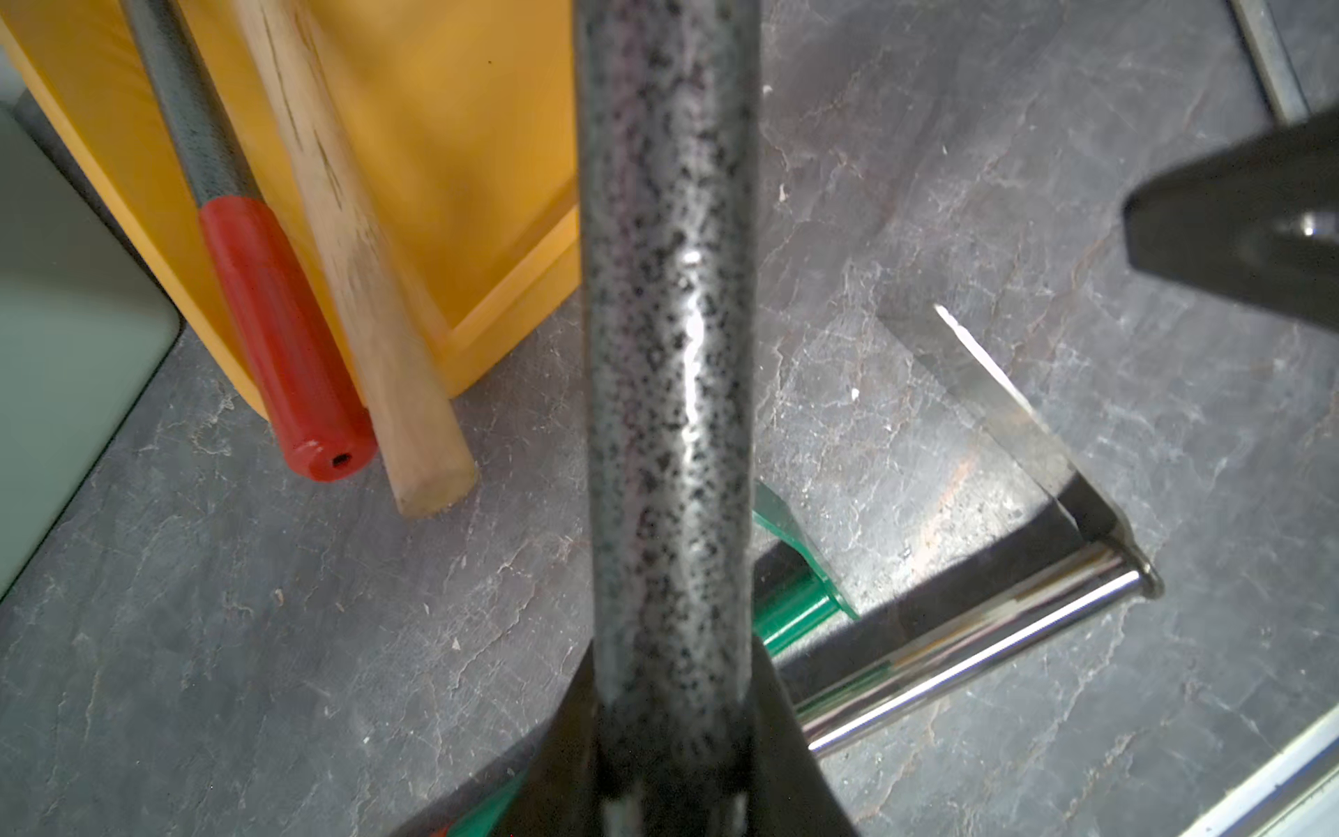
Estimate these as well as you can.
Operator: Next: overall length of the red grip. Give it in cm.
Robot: 11.6
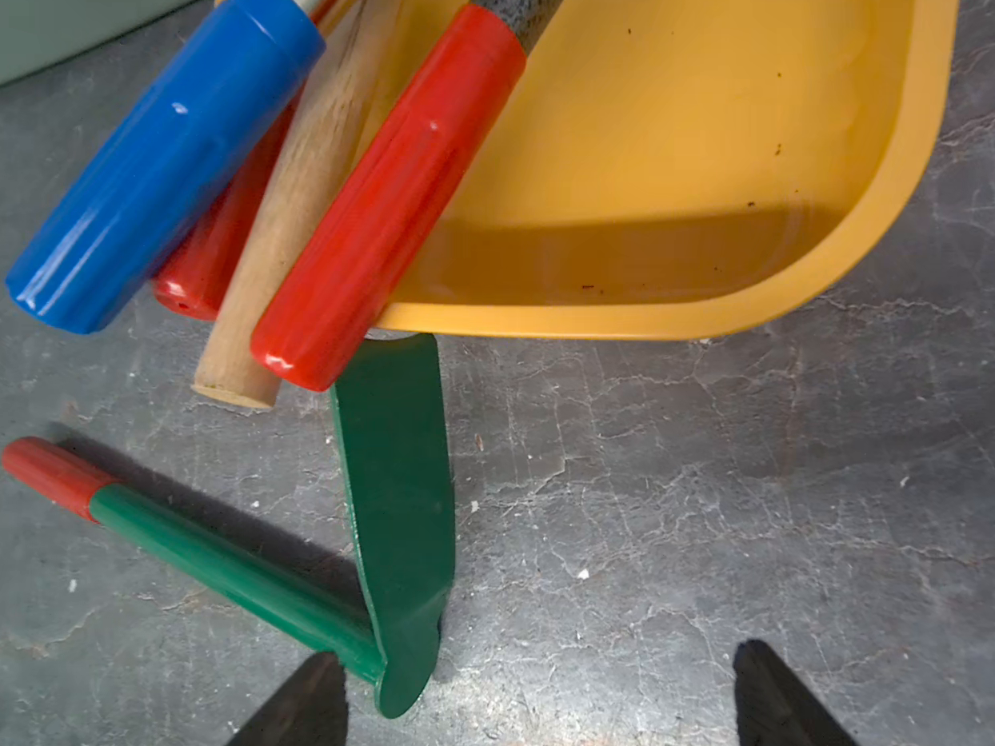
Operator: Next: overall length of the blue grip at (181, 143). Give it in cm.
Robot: 11.1
